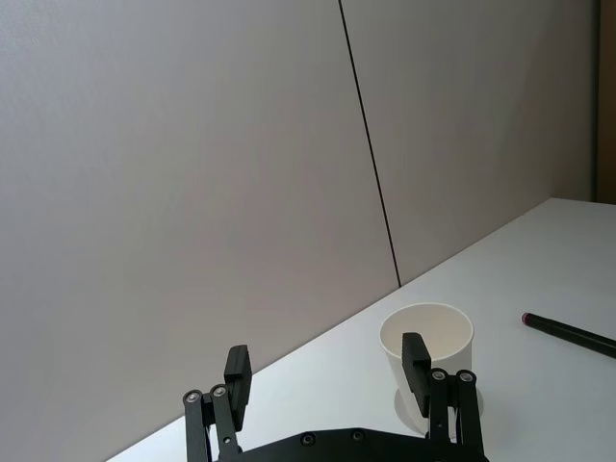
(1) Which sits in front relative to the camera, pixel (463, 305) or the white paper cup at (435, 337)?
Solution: The white paper cup at (435, 337).
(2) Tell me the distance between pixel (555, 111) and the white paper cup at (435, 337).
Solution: About 64.4 cm.
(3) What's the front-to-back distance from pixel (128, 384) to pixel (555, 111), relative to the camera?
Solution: About 31.8 cm.
